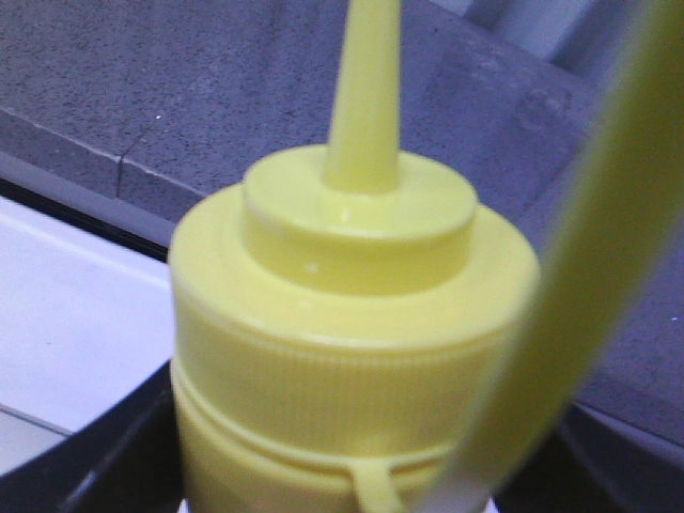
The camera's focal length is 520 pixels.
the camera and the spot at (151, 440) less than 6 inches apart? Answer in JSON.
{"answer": true}

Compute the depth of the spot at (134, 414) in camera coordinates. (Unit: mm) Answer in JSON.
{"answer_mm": 80}

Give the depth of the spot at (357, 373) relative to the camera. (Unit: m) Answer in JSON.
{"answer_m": 0.064}

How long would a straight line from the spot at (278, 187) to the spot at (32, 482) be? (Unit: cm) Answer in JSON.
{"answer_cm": 4.9}

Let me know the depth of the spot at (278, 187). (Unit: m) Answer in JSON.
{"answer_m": 0.077}

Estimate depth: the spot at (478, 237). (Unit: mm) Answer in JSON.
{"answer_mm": 84}

